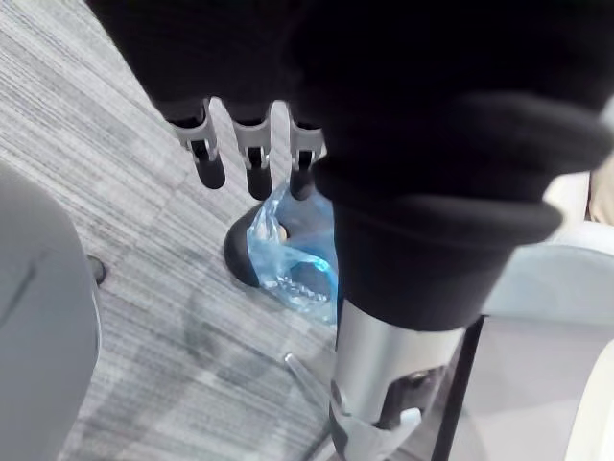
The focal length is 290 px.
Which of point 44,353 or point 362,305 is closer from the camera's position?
point 362,305

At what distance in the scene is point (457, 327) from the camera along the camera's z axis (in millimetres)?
81

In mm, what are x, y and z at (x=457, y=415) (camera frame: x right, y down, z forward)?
(487, 599, 984)

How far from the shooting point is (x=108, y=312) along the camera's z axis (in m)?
0.509

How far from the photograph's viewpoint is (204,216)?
613mm

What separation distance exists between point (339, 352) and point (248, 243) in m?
0.335

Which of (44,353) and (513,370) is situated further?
(513,370)

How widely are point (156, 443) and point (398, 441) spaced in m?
0.599

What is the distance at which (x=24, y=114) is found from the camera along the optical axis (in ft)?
1.532

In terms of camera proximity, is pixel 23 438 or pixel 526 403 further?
pixel 526 403

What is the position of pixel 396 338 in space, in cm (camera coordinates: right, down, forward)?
(2.4, 2.9, 8.4)

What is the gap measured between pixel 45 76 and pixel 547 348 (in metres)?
1.415

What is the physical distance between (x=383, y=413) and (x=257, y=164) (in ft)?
0.407

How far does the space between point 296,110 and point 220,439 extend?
0.710 m

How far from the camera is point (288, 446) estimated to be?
0.672 m

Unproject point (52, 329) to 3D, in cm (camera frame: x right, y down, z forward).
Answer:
(-14.7, 5.1, 16.2)

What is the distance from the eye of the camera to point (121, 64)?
552 mm

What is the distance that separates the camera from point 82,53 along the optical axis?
520mm

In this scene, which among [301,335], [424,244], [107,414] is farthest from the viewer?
[301,335]

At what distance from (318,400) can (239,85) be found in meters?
0.787

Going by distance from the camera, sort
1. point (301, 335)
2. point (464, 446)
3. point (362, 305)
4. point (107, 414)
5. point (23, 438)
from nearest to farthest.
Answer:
point (362, 305), point (23, 438), point (107, 414), point (301, 335), point (464, 446)

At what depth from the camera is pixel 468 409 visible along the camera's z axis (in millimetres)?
976

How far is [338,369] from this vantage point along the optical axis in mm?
109
